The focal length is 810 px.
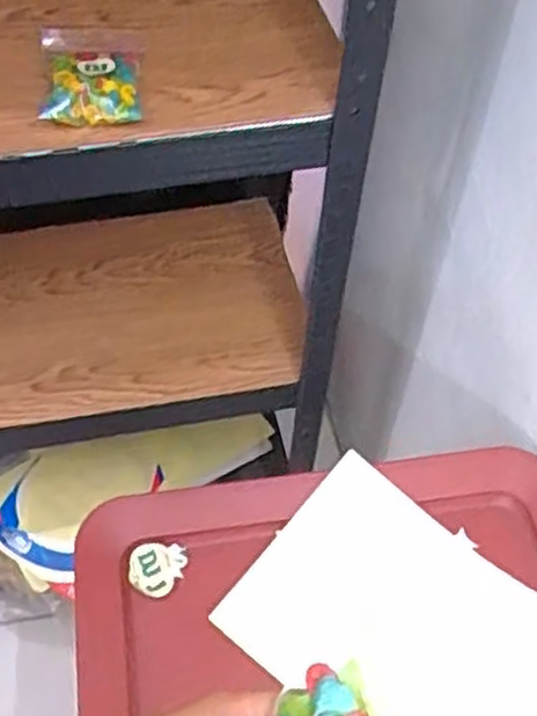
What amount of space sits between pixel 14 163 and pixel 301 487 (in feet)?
1.086

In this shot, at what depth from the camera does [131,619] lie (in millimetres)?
590

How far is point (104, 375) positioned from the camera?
930 mm

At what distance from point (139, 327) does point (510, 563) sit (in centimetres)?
51.4

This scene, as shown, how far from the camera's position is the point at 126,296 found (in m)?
1.003

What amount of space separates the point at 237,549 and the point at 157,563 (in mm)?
60

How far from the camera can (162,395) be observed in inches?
35.75

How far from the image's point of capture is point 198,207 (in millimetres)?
1095

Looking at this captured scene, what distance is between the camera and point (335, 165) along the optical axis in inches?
26.80

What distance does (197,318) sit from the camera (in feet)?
3.256

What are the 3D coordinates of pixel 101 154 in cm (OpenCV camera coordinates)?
(-12.9, -15.7, 60.7)

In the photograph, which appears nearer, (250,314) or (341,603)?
(341,603)

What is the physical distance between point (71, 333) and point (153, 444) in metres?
0.274

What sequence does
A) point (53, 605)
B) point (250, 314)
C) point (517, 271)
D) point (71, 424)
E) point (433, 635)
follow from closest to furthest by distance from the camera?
point (433, 635)
point (517, 271)
point (71, 424)
point (250, 314)
point (53, 605)

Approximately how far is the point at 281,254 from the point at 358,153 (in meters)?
0.388

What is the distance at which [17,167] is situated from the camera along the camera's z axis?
1.968ft

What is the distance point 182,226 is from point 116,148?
46.6cm

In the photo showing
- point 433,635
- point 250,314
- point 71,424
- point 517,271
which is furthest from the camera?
point 250,314

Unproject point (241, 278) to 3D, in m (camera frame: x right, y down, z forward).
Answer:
(-0.035, -0.102, 1.033)

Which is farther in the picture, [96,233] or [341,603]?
[96,233]

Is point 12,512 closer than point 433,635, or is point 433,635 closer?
point 433,635

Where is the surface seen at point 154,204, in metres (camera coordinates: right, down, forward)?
(-0.157, -0.211, 1.094)

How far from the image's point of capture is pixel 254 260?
41.21 inches
